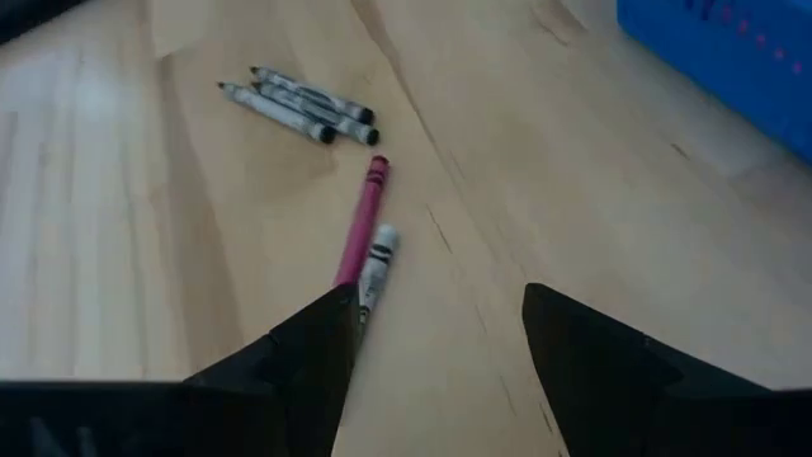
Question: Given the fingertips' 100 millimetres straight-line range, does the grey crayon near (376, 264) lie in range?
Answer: yes

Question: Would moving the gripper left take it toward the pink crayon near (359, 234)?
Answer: yes

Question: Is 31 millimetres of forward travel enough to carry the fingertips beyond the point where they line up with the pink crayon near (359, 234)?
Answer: no

